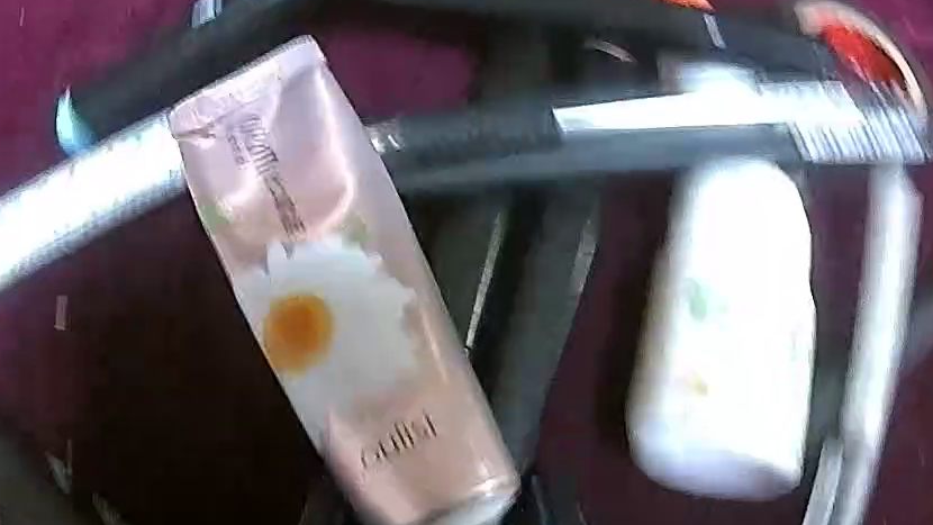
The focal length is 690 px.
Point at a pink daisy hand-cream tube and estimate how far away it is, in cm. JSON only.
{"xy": [338, 290], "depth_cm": 10.4}
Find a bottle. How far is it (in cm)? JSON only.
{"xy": [726, 323], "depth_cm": 11.7}
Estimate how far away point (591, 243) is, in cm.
13.5
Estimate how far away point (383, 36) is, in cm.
16.9
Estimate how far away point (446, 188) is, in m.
0.133
